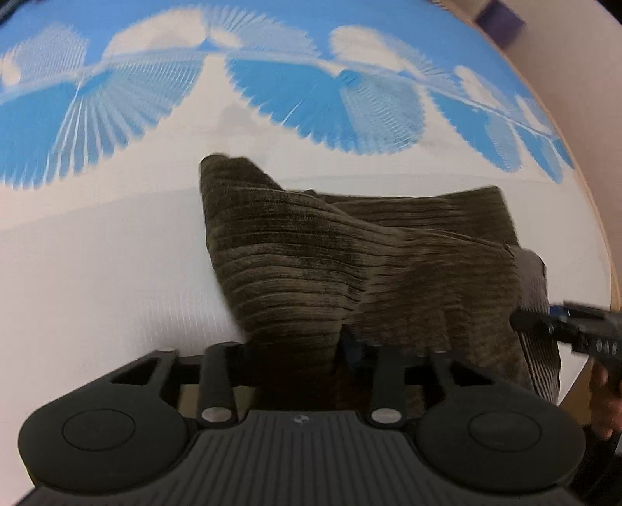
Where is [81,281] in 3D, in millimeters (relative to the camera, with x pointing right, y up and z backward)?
(-157, -15, -159)

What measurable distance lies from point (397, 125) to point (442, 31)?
24.51 inches

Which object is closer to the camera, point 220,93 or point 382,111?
point 220,93

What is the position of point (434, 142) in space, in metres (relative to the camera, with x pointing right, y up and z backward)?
(0.169, 0.153, -0.327)

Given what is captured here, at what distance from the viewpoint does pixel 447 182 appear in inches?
12.10

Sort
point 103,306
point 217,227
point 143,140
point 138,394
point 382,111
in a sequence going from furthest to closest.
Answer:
point 382,111, point 143,140, point 103,306, point 217,227, point 138,394

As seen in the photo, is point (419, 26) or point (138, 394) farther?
point (419, 26)

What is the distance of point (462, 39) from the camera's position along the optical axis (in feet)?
1.991

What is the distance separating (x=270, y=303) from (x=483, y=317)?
0.165 metres

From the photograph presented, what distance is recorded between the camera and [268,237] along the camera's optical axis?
13.1 centimetres

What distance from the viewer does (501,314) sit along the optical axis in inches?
7.34

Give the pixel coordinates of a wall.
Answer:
[583,78]

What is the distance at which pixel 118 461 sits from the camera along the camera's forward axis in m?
0.039

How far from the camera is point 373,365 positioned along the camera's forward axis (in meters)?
0.097

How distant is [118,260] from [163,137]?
0.373 feet

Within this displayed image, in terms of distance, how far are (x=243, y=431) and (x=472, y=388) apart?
60 millimetres

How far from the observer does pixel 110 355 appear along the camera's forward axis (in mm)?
153

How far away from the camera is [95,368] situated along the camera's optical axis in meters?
0.146
